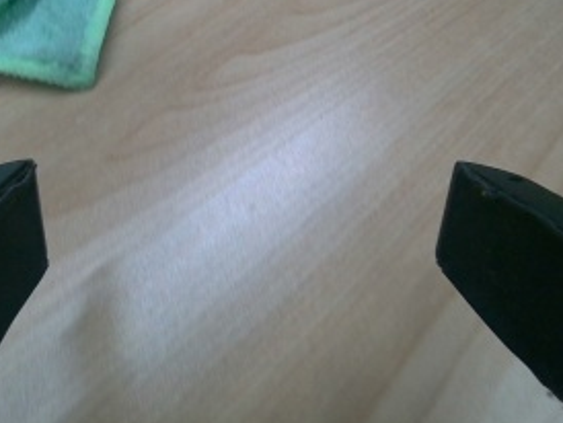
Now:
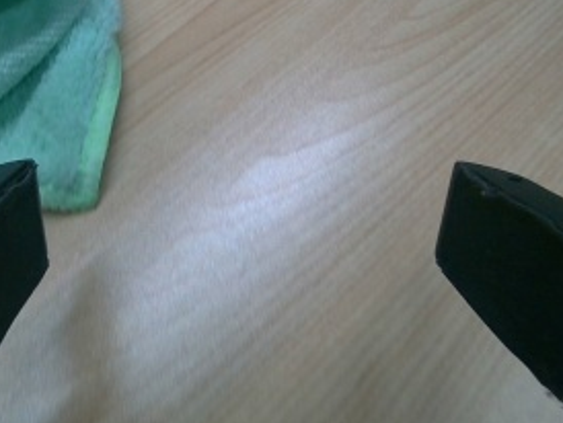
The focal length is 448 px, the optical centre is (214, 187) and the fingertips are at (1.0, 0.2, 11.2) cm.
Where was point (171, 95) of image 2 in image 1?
[161, 4]
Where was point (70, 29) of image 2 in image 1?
out of view
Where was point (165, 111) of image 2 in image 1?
[156, 16]
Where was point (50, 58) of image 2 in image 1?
out of view
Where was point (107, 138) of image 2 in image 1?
[105, 30]
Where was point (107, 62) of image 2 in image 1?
out of view
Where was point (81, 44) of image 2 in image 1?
out of view
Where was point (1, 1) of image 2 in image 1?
out of view
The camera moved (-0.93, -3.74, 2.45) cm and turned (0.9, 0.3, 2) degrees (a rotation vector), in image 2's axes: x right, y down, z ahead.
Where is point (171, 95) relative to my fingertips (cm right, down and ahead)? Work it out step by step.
Match in image 1: (161, 4)
Lens distortion: small
Corrected for the turn = (161, 4) rotated by (-0.9, -0.3, -2) degrees = (153, 14)
Shift in y = 14 − 95 = -81 px
Pixels from centre = 14 − 187 = -173 px
Depth = (focal length × move down − pixels from centre × move ahead) / shift = (448 × (-3.74) − (-173) × 2.45) / (-81) = (-1675.52 − (-423.85)) / (-81) = -1251.67 / (-81) = 15.5 cm
Right of the camera = (x − centre x) × depth / focal length = (171 − 214) × 15.5 / 448 = -1.5 cm
Down from the camera = (y − centre y) × depth / focal length = (95 − 187) × 15.5 / 448 = -3.2 cm
From the fingertips = (right, down, depth) − fingertips = (-1.5, -3.2, 15.5) − (1.0, 0.2, 11.2) = (-2.5, -3.4, 4.3) cm
Between the fingers? no
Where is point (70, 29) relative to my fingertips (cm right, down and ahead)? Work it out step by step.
Match in image 1: out of view, so can't triangulate
Depth by eye ≈ 14.5 cm
Right of the camera = (x − centre x) × depth / focal length = (70 − 214) × 14.5 / 448 = -4.7 cm
Down from the camera = (y − centre y) × depth / focal length = (29 − 187) × 14.5 / 448 = -5.1 cm
From the fingertips = (right, down, depth) − fingertips = (-4.7, -5.1, 14.5) − (1.0, 0.2, 11.2) = (-5.7, -5.3, 3.3) cm
Between the fingers? no
